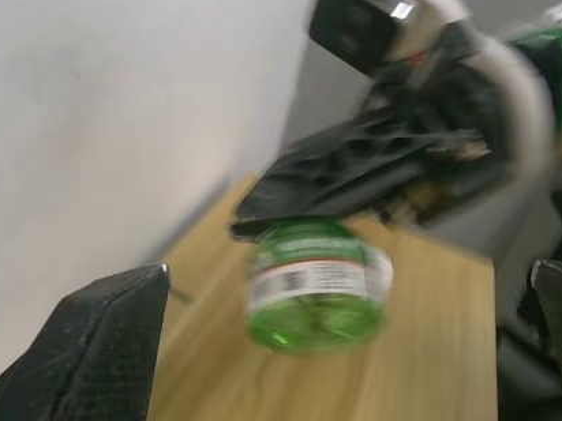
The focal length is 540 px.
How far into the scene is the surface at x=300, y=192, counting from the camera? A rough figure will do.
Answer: 0.17 metres.
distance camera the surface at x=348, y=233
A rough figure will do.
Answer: 0.16 metres.
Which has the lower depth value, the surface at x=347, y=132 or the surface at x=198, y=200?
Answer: The surface at x=347, y=132.
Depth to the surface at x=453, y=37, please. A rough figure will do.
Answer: 0.18 metres.
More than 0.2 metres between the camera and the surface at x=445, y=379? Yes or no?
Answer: Yes.
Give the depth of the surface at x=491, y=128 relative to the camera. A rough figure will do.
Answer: 0.18 metres.
